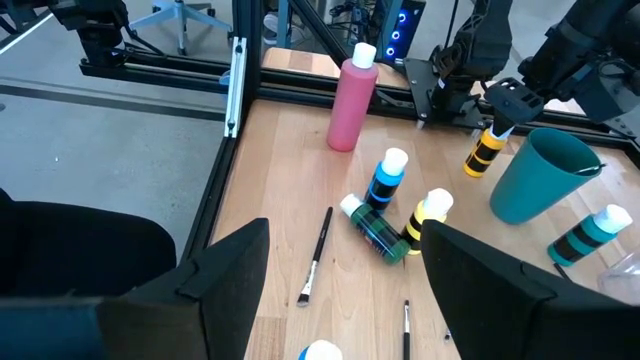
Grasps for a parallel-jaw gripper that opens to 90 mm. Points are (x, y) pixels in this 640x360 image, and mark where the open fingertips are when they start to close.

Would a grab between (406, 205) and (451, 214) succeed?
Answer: Yes

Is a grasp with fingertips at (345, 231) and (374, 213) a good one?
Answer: No

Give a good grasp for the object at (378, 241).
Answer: [[410, 203], [442, 229]]

